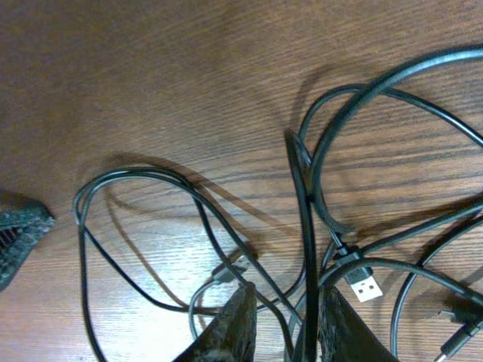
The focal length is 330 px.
How far does the plug at 359,278 sit to either side of the jaws in mm? Tell me briefly. -> From here, 37 millimeters to the right.
how far till the fingertips are even with the plug at 359,278
(in mm) Tell me briefly. -> Roughly 68 millimeters.
